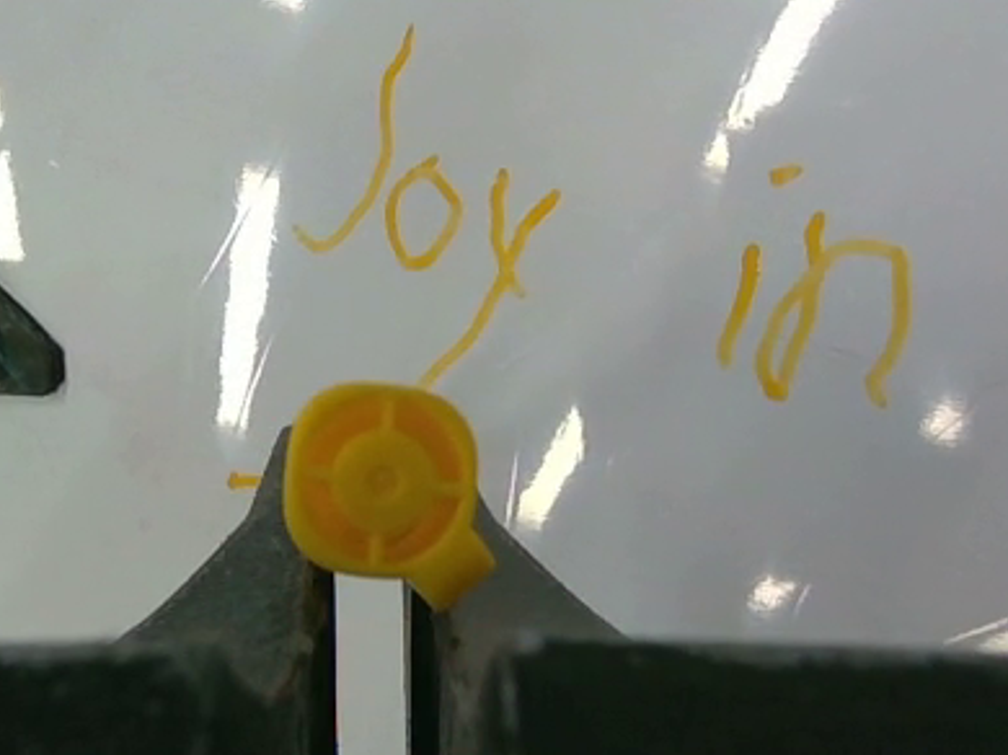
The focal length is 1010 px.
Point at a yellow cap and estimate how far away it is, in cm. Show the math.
Position in the image: (381, 456)
Opposite edges: (291, 449), (471, 514)
Apparent size = √((471 - 291)² + (514 - 449)²) = 191 px
True size ≈ 1.5 cm
Depth = focal length × true size / apparent size = 1010 × 1.5 / 191 = 7.9 cm
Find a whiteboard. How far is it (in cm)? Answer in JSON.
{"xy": [898, 73], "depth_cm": 18.2}
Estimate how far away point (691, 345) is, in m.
0.20
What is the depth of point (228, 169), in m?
0.23
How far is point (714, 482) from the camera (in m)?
0.20
